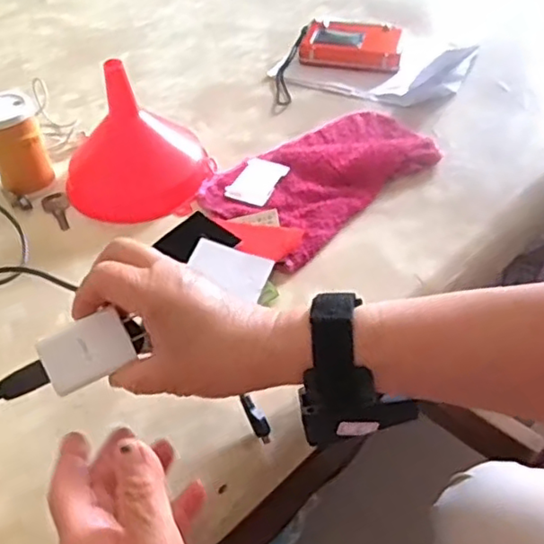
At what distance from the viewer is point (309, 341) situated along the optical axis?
33.3 cm

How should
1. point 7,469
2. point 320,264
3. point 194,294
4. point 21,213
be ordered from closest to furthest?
point 194,294 → point 7,469 → point 320,264 → point 21,213

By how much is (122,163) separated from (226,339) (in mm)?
284

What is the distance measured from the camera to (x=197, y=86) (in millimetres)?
736

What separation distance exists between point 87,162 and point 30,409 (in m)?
0.243

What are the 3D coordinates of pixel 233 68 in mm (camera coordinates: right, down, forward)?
(-47, -249, 764)

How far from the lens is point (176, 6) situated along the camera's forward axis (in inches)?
35.75

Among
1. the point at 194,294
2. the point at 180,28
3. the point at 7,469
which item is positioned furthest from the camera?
the point at 180,28

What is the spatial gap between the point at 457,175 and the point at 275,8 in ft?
1.356

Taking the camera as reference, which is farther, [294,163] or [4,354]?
[294,163]

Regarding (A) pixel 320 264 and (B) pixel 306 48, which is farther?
(B) pixel 306 48

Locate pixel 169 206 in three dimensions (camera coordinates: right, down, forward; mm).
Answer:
(-95, -60, 580)

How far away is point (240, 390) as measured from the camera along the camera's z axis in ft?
1.153

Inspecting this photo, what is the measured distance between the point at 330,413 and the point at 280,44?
572mm

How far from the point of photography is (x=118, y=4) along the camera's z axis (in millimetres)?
936

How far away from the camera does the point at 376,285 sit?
507 mm

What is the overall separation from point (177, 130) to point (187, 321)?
33.0 centimetres

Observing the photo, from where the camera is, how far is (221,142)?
65.2 centimetres

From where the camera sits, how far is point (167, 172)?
575mm

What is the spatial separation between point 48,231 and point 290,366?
322mm

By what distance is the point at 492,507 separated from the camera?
1.453 ft

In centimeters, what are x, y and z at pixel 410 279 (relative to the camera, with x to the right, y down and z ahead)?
(11.2, 0.6, 51.1)

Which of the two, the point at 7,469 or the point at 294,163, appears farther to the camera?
the point at 294,163
